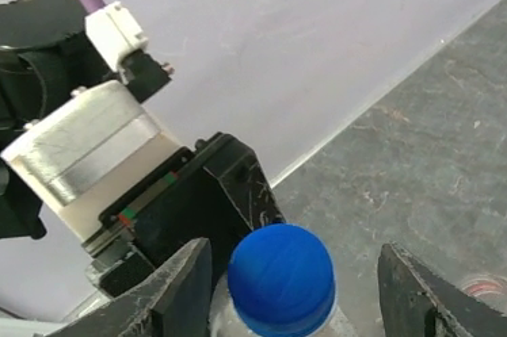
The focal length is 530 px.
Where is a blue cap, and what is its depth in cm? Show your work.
Location: (281, 270)
Endpoints: (228, 282), (334, 282)
Span in pixels = 334 − 228 = 106 px
Real span ≈ 2.9 cm
Distance from the camera = focal length × real span ÷ span in pixels = 530 × 2.9 ÷ 106 = 14.5 cm
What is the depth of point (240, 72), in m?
0.713
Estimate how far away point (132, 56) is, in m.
0.194
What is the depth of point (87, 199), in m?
0.213
